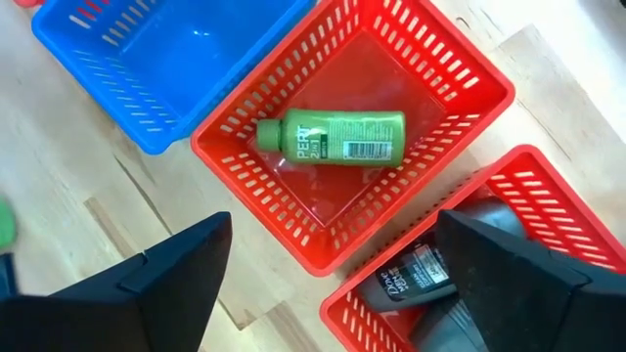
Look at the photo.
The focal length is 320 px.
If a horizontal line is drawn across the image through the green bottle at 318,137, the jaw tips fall below it.
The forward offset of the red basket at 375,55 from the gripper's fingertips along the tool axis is 15.0 cm.
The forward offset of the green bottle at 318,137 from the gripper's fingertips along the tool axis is 10.9 cm.
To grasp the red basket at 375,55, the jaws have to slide right.
